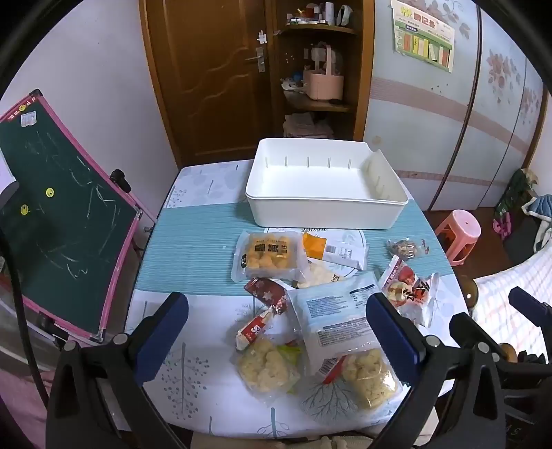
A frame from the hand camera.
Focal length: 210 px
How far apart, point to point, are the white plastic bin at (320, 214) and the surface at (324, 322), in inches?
7.8 inches or so.
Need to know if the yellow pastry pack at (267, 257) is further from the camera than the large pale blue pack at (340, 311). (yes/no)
Yes
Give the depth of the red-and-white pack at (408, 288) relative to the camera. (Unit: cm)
The depth is 26.4 centimetres.
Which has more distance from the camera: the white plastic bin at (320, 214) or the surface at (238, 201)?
The surface at (238, 201) is the farther one.
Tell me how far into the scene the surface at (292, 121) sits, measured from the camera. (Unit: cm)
I'd estimate 122.8 centimetres.
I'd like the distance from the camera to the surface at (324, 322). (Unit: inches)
It's roughly 9.7 inches from the lens.
